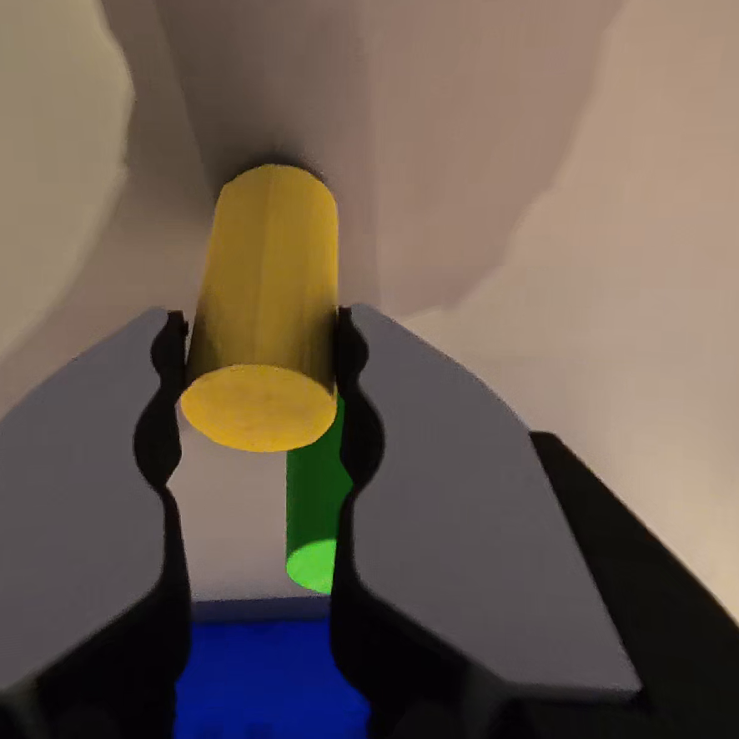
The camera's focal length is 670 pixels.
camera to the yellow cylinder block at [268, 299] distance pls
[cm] Looks like 12.9 cm.
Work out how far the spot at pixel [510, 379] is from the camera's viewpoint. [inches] 8.8 in or so.
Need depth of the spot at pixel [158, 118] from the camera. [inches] I'd say 5.7 in.
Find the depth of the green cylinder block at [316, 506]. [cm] The camera is 17.7 cm from the green cylinder block at [316, 506].
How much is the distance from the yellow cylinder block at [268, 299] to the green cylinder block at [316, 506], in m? Best guess: 0.070 m.
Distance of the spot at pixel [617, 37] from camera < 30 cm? Yes.
